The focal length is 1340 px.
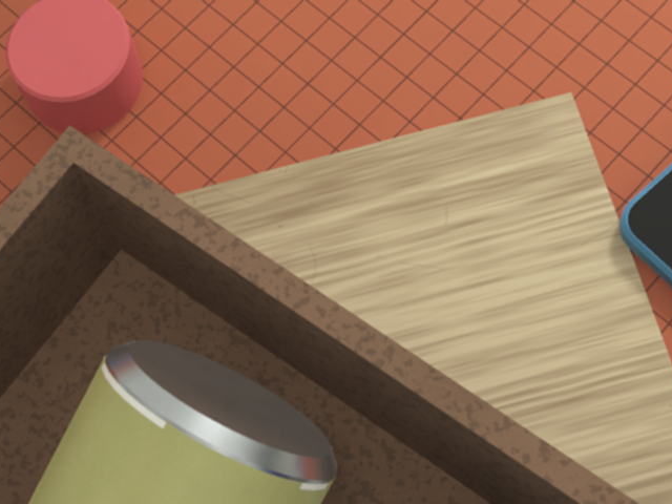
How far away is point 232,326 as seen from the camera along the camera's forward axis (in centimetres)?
45.7

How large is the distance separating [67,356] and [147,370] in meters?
0.141

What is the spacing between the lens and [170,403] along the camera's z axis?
31.2 centimetres

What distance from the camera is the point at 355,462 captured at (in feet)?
1.437

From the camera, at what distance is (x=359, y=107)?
0.490 meters

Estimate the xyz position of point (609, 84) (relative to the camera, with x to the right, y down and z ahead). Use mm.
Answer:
(99, -61, 488)

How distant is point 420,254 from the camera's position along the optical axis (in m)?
0.467

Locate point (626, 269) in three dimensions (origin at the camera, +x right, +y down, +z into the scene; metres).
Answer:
(0.099, 0.006, 0.461)

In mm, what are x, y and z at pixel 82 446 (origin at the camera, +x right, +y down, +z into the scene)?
(-61, 47, 322)

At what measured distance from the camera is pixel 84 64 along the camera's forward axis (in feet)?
1.543

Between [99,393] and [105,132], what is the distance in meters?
0.186

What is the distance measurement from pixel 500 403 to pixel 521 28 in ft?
0.471

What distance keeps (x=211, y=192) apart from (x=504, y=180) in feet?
0.343

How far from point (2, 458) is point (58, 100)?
0.125m

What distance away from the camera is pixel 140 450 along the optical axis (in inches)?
12.25

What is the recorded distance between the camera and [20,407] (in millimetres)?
451

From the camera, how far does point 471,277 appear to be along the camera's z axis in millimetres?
463
